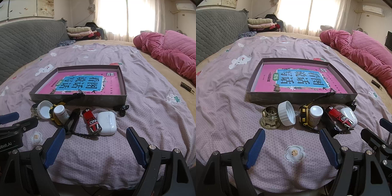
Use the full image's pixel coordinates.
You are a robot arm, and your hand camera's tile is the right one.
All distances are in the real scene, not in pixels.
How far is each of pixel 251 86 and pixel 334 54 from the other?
2.181 ft

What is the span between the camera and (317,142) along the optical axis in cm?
16.0

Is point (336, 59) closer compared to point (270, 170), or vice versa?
point (270, 170)

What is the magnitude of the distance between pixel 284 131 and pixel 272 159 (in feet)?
0.203

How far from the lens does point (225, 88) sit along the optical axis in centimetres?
24.5

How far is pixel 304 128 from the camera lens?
0.184m

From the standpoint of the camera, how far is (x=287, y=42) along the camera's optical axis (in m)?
0.672

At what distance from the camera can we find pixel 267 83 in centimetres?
26.5

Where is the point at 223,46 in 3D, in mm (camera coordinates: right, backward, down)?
(-758, -676, -587)

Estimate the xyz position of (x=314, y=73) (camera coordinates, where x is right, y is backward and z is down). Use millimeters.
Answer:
(79, -346, -97)

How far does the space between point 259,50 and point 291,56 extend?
0.225 metres

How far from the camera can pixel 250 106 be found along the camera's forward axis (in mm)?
196

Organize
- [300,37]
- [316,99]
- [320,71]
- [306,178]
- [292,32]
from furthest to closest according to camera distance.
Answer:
[292,32] → [300,37] → [320,71] → [316,99] → [306,178]

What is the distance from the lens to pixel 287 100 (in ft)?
0.695

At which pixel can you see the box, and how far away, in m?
(301, 98), 0.215 m

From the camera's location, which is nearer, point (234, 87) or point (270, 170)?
point (270, 170)

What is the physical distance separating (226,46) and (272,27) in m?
1.249

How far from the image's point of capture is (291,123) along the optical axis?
0.173 metres
